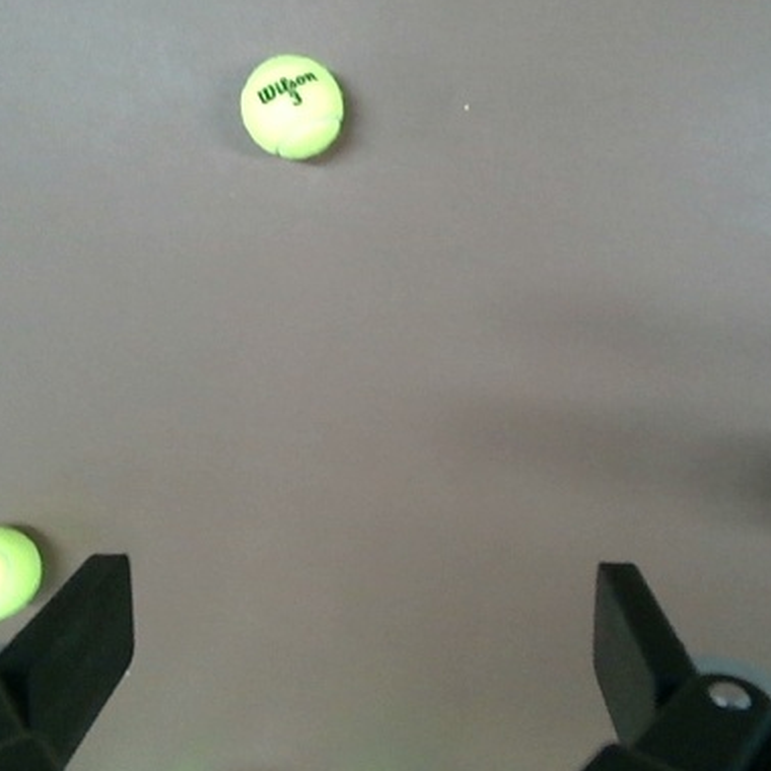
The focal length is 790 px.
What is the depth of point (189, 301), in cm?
59.5
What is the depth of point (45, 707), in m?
0.119
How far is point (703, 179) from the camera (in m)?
0.583
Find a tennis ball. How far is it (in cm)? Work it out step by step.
Pixel: (293, 106)
Edge pixels: (291, 55), (291, 159)
Size in pixels = 159 − 55 = 104 px
Real size ≈ 6.7 cm
Distance = focal length × real size ÷ size in pixels = 790 × 6.7 ÷ 104 = 50.9 cm
